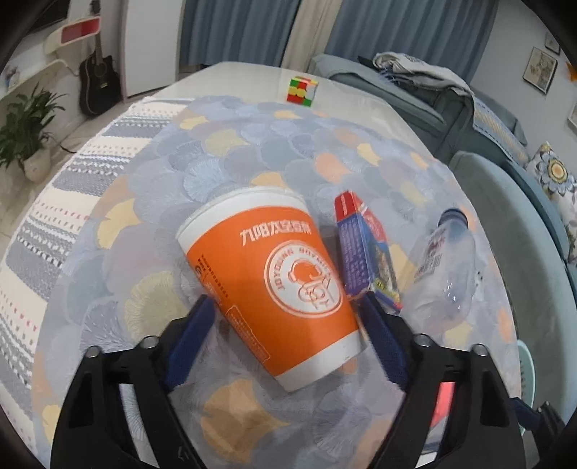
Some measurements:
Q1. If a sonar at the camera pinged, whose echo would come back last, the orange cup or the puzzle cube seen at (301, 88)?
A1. the puzzle cube

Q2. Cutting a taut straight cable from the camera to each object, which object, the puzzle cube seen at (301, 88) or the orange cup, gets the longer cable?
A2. the puzzle cube

